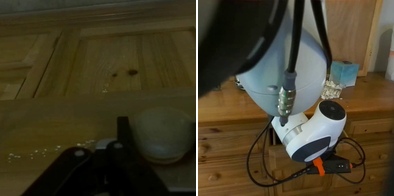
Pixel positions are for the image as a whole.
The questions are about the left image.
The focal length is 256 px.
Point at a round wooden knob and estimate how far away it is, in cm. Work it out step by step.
Pixel: (166, 133)
Edges: (160, 107), (169, 164)
Span in pixels = sqrt((169 - 160)**2 + (164 - 107)**2) = 58 px
True span ~ 3.9 cm
Distance = focal length * true span / span in pixels = 256 * 3.9 / 58 = 17.2 cm
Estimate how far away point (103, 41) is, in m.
0.596
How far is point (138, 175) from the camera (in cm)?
9.5
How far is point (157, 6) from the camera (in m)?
0.710
